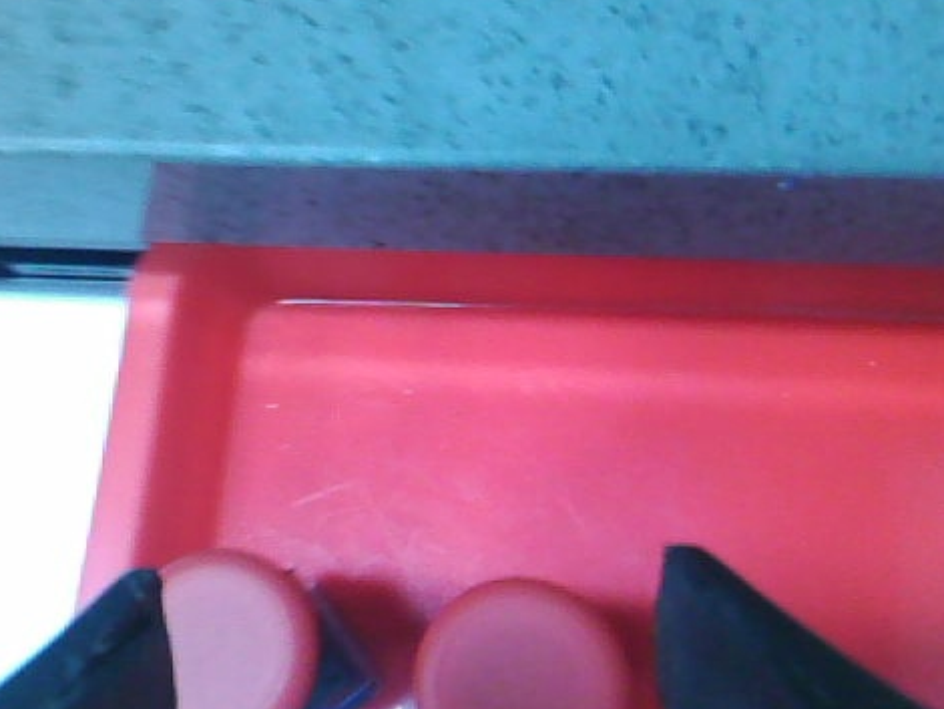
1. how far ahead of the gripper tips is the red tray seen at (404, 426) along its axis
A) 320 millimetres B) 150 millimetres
B)
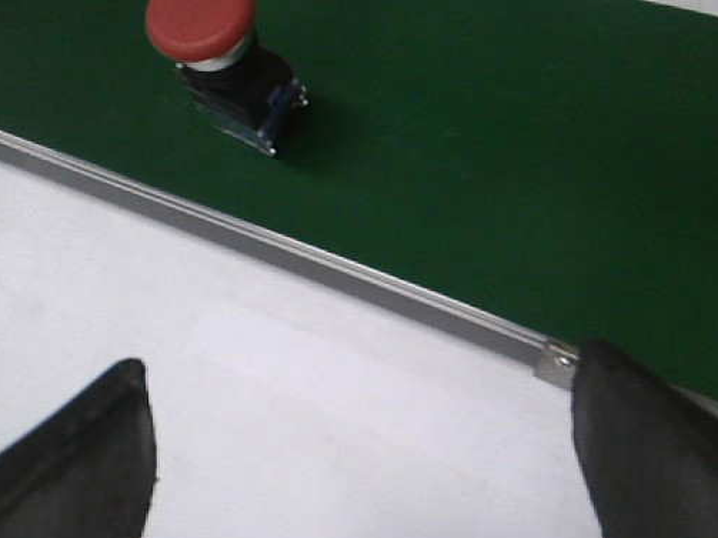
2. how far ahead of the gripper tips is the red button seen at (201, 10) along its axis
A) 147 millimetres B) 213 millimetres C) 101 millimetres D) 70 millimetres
A)
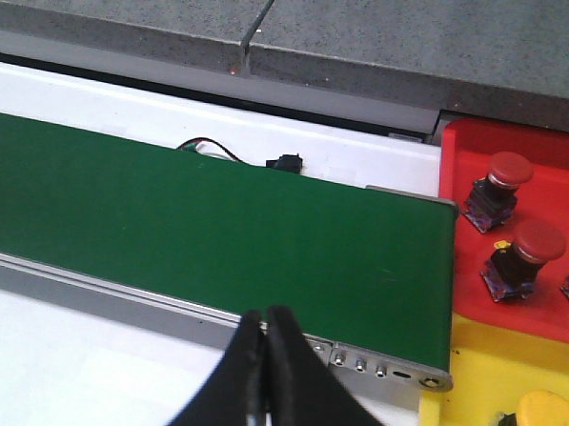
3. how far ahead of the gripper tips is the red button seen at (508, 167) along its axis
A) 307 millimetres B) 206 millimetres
A)
